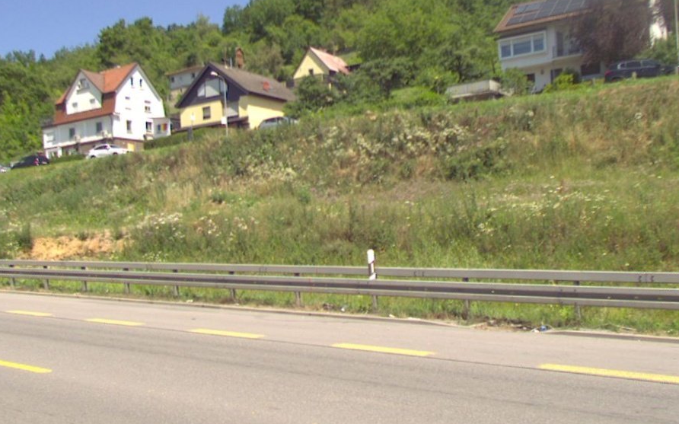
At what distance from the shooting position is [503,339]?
11459mm

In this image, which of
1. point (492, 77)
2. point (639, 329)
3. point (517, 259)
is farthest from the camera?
point (492, 77)

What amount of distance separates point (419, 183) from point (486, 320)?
23031mm

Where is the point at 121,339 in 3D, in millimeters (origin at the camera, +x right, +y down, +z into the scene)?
(-3431, 1940, 11672)

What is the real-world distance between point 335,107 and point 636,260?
6163 centimetres

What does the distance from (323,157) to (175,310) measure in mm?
25185

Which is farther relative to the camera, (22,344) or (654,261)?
(654,261)

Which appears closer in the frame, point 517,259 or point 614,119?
point 517,259

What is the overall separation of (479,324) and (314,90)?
62426 mm

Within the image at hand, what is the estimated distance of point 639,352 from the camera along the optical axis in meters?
10.1

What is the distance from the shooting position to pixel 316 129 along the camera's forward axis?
144 feet

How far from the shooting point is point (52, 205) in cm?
4785

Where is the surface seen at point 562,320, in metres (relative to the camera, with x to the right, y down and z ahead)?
(3.67, 1.77, 12.96)

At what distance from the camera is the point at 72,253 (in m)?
30.5

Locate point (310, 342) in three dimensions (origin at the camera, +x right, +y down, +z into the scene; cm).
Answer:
(-44, 187, 1122)

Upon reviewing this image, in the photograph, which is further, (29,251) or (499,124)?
(499,124)

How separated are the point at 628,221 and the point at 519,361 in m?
8.93

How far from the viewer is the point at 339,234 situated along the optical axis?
21.8 metres

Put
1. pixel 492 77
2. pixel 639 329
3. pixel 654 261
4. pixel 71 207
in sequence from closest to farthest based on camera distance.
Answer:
1. pixel 639 329
2. pixel 654 261
3. pixel 71 207
4. pixel 492 77

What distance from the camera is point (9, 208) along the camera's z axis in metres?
54.8

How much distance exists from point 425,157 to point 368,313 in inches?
966

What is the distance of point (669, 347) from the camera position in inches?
415

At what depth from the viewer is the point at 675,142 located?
33273 millimetres
